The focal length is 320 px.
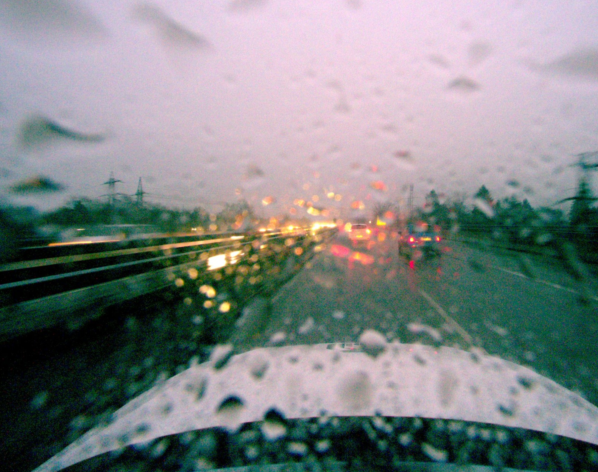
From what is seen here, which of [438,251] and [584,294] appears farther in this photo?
[438,251]

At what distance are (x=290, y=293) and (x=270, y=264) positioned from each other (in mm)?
4406

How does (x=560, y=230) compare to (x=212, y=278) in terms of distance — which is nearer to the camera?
(x=212, y=278)

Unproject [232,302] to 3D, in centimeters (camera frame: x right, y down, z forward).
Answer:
(-116, 120, 621)

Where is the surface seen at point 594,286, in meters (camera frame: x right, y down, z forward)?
(6.61, 1.15, 6.32)

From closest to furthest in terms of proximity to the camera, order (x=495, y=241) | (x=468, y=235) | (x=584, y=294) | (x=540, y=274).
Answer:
1. (x=584, y=294)
2. (x=540, y=274)
3. (x=468, y=235)
4. (x=495, y=241)

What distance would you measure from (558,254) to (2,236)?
26.9m

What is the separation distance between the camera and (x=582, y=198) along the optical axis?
1852 cm

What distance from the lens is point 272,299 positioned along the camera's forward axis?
6.62 meters

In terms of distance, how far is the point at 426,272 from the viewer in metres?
13.0

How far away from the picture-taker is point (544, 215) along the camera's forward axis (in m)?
16.0

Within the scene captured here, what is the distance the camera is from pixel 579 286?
21.7 ft

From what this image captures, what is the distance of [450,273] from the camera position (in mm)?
12694

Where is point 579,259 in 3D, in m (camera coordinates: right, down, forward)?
(10.77, 0.91, 10.88)

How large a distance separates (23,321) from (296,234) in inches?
792

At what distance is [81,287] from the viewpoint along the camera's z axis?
12.7 ft

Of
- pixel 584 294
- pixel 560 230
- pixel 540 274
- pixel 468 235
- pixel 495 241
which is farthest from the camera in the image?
pixel 495 241

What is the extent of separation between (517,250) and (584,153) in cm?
1085

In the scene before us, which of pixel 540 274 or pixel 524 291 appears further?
pixel 540 274

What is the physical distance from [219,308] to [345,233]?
1812 centimetres

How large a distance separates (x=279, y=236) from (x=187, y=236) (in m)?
11.0

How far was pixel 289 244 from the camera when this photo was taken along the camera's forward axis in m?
14.5

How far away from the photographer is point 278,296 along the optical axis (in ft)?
23.0
